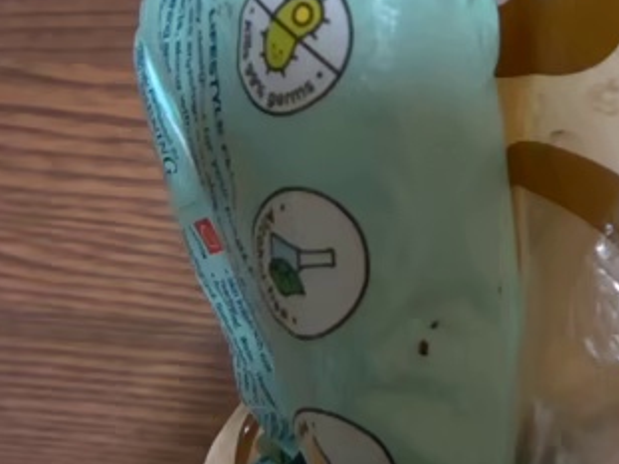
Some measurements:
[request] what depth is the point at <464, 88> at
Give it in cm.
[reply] approximately 6.2 centimeters
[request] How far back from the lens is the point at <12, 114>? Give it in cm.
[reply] approximately 20.8 centimeters
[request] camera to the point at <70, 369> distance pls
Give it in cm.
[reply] approximately 20.8 centimeters
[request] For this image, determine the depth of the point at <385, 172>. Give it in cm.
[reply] approximately 6.3 centimeters
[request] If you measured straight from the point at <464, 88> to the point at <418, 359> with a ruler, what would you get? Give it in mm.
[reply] approximately 27 millimeters
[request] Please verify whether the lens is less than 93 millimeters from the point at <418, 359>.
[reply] yes
